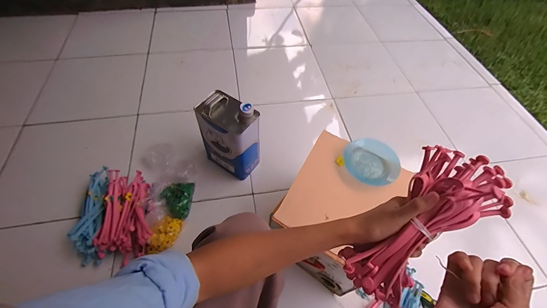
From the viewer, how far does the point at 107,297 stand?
21.2 cm

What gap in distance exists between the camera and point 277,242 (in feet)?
1.040

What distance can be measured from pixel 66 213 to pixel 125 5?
100.8 centimetres

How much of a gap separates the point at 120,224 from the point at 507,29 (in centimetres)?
254.0

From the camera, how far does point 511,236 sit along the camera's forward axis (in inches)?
31.10

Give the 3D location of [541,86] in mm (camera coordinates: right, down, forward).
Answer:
(1593, -398, 1505)

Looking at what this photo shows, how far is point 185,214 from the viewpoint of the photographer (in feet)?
2.418

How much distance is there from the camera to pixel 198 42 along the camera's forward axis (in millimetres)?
1293

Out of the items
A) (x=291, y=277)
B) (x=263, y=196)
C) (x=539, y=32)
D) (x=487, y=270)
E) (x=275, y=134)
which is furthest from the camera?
(x=539, y=32)

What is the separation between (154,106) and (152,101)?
0.022m

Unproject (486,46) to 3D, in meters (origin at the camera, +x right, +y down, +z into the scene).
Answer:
(1.415, -0.715, 1.683)

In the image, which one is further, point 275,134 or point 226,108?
point 275,134

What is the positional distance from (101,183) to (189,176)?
0.785 feet

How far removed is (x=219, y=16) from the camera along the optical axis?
1295 millimetres

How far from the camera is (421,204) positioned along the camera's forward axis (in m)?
0.294

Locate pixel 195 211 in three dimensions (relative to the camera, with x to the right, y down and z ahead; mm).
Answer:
(-236, 173, 770)

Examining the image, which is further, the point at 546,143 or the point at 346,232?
the point at 546,143

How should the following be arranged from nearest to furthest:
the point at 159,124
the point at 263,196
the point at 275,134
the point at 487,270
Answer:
the point at 487,270
the point at 263,196
the point at 159,124
the point at 275,134

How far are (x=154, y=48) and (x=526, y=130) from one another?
164.6cm

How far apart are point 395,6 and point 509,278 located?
6.104ft

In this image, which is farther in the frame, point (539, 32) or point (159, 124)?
point (539, 32)

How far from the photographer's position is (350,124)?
41.47 inches

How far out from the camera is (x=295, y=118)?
106.3cm
